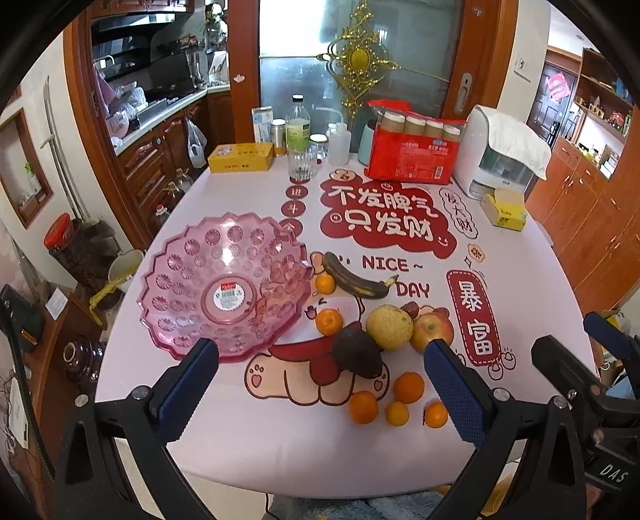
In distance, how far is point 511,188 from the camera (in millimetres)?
554

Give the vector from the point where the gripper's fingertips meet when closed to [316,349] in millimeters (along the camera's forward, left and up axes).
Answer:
(220, 3, -79)

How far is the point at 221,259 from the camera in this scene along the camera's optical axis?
42.2cm

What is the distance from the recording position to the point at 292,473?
0.236m

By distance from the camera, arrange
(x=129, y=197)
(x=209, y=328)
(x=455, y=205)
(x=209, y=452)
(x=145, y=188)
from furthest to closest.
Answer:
(x=145, y=188) → (x=129, y=197) → (x=455, y=205) → (x=209, y=328) → (x=209, y=452)

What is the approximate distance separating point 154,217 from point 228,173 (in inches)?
40.24

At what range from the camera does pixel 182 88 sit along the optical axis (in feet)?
4.445

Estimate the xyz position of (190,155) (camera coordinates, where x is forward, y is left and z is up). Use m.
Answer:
(1.510, 0.954, 0.869)

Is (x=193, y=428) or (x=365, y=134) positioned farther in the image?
(x=365, y=134)

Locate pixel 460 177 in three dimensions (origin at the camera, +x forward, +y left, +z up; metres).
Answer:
(0.650, -0.453, 0.301)

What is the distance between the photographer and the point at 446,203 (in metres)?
0.610

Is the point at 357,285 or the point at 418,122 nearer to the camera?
the point at 357,285

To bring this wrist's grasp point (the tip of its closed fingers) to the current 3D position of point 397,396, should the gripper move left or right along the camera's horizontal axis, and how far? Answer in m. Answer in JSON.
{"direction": "right", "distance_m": 0.107}

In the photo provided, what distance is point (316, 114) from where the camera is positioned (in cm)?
68.0

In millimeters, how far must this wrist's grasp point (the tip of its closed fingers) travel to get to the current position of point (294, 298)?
210

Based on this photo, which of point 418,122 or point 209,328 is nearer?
point 209,328

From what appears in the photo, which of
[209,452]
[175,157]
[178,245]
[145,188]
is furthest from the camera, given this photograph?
[175,157]

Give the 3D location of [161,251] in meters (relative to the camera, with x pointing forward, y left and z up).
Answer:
(0.363, 0.272, 0.035)

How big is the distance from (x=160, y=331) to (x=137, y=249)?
123.2 cm

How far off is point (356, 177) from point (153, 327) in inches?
23.71

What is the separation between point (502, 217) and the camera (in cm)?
54.0

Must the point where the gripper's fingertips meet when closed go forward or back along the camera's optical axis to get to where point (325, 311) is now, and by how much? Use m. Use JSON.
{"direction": "forward", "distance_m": 0.222}

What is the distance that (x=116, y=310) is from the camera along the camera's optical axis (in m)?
1.090

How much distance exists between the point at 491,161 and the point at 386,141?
12.76 inches

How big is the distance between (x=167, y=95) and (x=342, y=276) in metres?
2.040

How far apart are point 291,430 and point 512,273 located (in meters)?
0.583

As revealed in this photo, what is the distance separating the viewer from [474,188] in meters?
0.610
